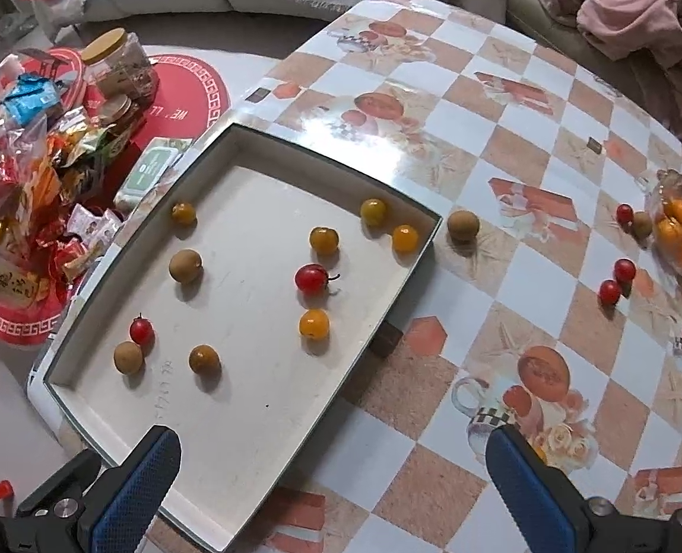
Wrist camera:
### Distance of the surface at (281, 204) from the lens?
31.2 cm

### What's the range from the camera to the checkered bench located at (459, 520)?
21.6 cm

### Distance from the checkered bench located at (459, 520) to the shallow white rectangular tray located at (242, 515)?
16.2 cm

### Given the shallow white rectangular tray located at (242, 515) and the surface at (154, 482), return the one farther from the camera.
the shallow white rectangular tray located at (242, 515)

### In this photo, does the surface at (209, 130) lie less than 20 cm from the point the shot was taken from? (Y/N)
N

